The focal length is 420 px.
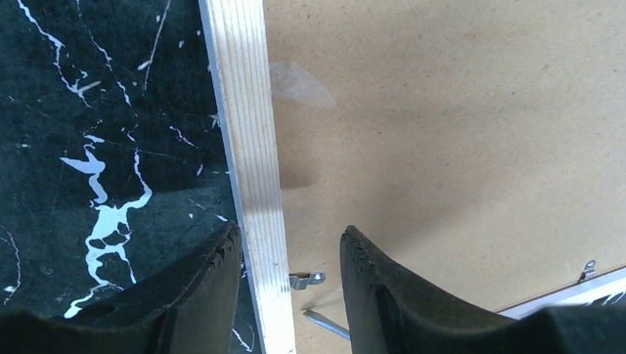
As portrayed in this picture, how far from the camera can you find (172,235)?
0.171 m

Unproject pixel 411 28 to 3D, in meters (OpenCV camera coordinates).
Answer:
(0.033, -0.050, 0.144)

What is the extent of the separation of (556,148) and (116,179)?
7.72 inches

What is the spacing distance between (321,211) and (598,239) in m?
0.205

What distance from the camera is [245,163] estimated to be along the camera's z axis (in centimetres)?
14.3

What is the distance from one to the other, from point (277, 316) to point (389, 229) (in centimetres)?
6.6

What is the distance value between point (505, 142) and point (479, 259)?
79mm

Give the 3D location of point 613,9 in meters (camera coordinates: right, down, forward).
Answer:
(0.118, -0.066, 0.170)

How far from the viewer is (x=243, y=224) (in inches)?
6.30

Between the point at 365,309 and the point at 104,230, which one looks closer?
the point at 365,309

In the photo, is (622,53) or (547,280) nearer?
(622,53)

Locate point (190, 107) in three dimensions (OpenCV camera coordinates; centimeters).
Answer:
(-4.2, -2.4, 14.3)

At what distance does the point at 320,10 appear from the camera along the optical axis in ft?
0.425

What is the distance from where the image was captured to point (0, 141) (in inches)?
5.00

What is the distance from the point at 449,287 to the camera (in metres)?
0.245

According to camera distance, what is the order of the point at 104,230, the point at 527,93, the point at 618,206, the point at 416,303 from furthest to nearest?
the point at 618,206, the point at 527,93, the point at 104,230, the point at 416,303

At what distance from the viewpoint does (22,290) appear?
6.32 inches

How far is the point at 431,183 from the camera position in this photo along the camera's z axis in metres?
0.190

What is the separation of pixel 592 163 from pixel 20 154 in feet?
0.845

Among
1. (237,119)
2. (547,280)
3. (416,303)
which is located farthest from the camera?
(547,280)

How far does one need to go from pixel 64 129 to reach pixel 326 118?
0.087 m

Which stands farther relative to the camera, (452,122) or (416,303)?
(452,122)

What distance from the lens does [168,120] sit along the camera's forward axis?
14.3 centimetres
